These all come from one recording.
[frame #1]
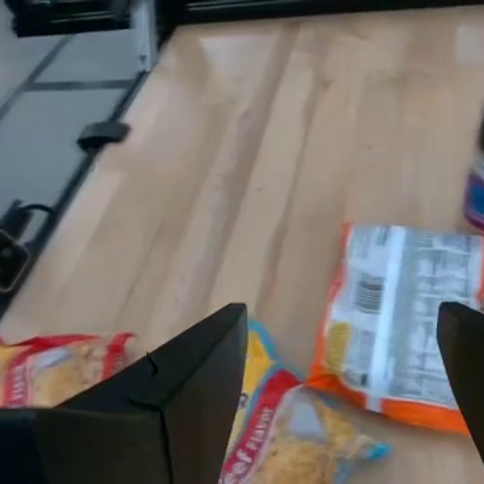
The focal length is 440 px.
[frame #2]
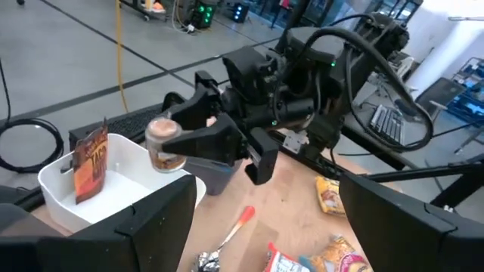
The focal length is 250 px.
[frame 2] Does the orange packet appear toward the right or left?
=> Left
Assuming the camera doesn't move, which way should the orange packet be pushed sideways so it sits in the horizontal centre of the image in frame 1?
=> Left
